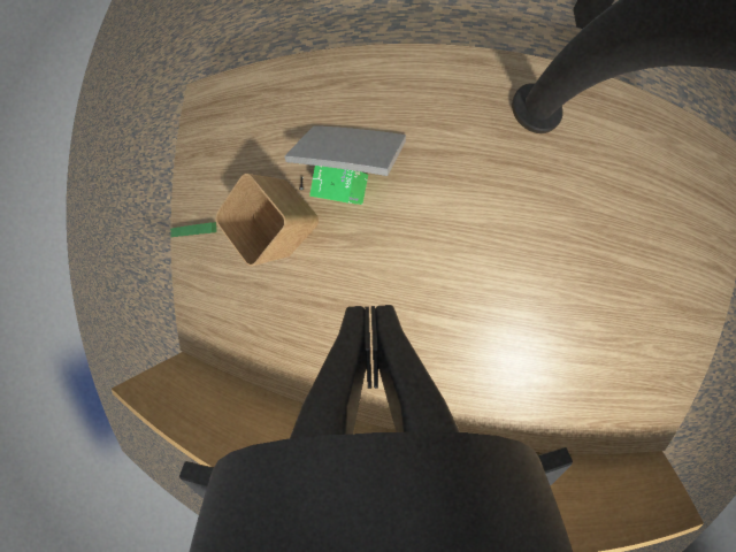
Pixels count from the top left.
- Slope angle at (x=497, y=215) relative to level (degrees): 0 deg
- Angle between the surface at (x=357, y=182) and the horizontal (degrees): 89 deg
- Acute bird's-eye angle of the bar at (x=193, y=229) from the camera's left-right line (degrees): 2 deg
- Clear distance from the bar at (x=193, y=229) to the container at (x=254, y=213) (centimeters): 12 centimetres
